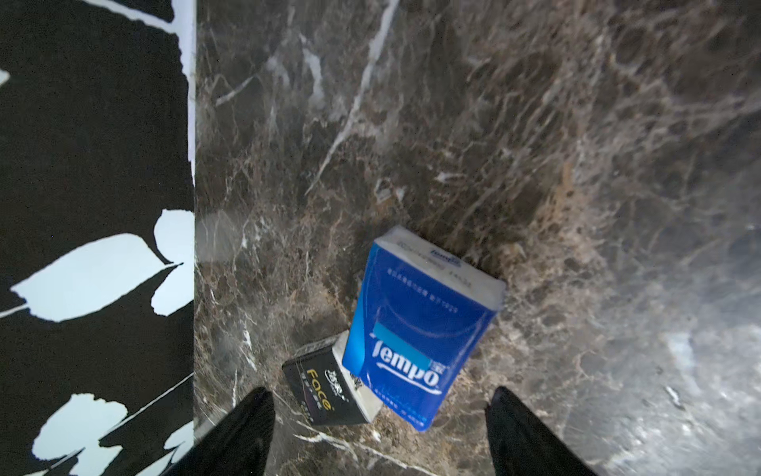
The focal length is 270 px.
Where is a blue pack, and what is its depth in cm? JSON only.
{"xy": [420, 329], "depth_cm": 10.7}
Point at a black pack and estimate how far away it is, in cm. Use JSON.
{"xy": [326, 383], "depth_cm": 16.8}
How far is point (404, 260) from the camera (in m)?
0.105
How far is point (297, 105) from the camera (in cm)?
14.3
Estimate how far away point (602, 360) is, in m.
0.102
